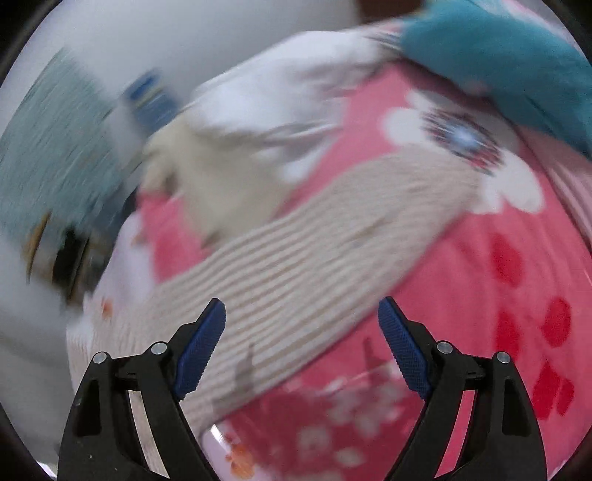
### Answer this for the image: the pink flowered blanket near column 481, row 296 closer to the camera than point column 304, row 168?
Yes

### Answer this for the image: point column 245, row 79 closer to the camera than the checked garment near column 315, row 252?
No

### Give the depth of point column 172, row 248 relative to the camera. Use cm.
Point column 172, row 248 sits about 27.7 cm away.

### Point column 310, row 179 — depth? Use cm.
I'd estimate 24.2 cm.

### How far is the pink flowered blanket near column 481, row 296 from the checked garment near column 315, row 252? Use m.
I get 0.153 m.

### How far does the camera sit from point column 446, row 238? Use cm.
I'd estimate 17.6 cm.

